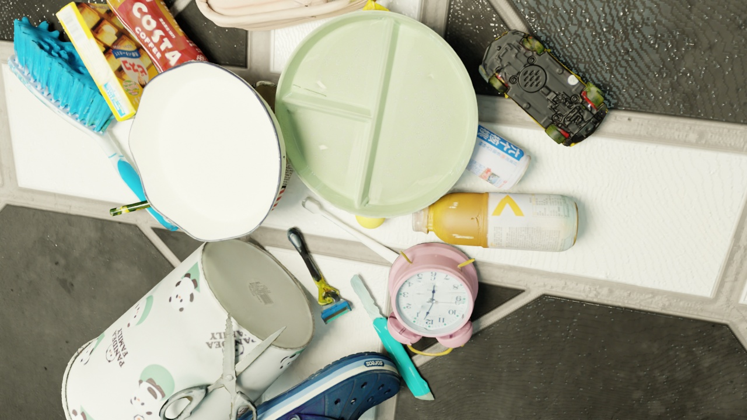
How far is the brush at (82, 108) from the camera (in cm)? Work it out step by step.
Opposite edges: (9, 57), (144, 194)
Physical span parallel to the image plane: about 25.9 cm
Apparent span = sqrt((144 - 9)^2 + (194 - 57)^2) = 192 px
Focal length: about 540 px
Depth = focal length * physical span / apparent span = 540 * 25.9 / 192 = 72.8 cm
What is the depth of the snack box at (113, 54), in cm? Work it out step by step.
Opposite edges: (71, 2), (135, 112)
Physical span parallel to the image plane: about 15.8 cm
Apparent span = sqrt((135 - 71)^2 + (112 - 2)^2) = 127 px
Depth = focal length * physical span / apparent span = 540 * 15.8 / 127 = 67.2 cm
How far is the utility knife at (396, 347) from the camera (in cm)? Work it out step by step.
Opposite edges: (351, 278), (426, 400)
Physical span parallel to the image plane: about 20.1 cm
Apparent span = sqrt((426 - 351)^2 + (400 - 278)^2) = 143 px
Depth = focal length * physical span / apparent span = 540 * 20.1 / 143 = 75.9 cm
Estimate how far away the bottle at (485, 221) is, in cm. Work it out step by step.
Opposite edges: (412, 217), (578, 224)
Physical span parallel to the image plane: about 19.9 cm
Apparent span = sqrt((578 - 412)^2 + (224 - 217)^2) = 166 px
Depth = focal length * physical span / apparent span = 540 * 19.9 / 166 = 64.7 cm
